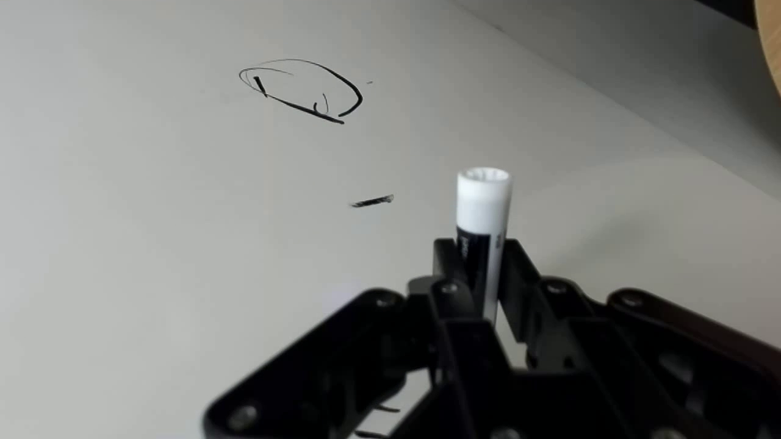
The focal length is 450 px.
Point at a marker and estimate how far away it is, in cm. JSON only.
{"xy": [484, 182], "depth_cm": 14.4}
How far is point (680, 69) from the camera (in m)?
0.69
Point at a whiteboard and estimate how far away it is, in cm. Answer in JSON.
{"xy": [191, 244], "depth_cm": 24.5}
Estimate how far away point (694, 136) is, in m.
0.52
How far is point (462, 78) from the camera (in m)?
0.45
